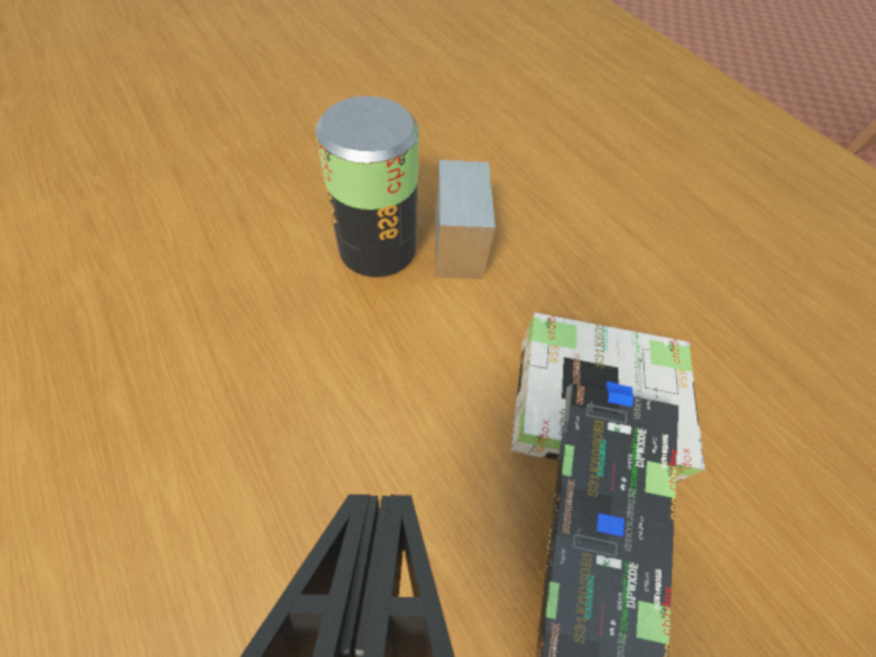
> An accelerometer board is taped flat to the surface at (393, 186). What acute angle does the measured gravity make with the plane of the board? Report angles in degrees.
0
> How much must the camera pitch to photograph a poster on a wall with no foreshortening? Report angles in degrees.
58
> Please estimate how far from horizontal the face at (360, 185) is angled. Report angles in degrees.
90
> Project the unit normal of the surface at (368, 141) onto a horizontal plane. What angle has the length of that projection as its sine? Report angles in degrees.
0
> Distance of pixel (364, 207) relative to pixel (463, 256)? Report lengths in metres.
0.090
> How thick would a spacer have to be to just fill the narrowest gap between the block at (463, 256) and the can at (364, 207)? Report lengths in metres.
0.017
